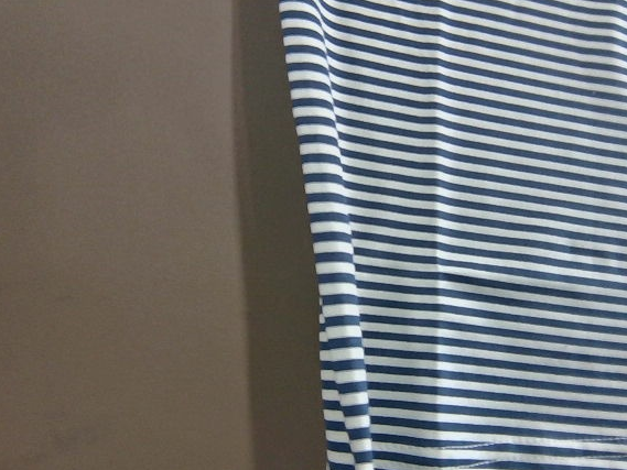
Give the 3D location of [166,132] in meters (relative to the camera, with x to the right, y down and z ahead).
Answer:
(-0.056, -0.039, 0.198)

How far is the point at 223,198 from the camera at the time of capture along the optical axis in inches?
7.81

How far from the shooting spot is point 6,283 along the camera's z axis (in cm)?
18.4

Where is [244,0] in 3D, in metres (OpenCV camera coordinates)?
(-0.028, -0.094, 0.208)

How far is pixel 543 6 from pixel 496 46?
0.107ft

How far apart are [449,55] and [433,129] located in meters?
0.03

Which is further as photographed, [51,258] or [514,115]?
[514,115]

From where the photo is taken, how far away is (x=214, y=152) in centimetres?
20.0

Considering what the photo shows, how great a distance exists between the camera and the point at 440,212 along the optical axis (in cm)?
21.0

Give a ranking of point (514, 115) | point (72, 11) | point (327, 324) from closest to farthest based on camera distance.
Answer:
point (327, 324), point (72, 11), point (514, 115)

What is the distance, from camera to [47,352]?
18.4 centimetres

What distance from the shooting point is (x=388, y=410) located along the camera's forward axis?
0.20 metres

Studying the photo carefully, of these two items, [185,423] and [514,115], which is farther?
[514,115]

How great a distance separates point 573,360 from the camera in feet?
0.70

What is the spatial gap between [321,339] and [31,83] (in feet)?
0.47

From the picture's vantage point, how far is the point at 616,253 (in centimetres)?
22.2

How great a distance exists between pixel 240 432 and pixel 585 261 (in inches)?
6.31

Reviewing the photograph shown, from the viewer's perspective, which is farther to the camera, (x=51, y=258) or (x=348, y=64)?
(x=348, y=64)

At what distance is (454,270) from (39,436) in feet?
0.54

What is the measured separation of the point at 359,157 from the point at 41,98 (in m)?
0.12

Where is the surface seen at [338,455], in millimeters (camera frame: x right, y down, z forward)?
(9, 77, 178)

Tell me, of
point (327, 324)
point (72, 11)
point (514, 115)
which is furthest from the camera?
point (514, 115)

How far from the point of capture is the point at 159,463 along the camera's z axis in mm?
185
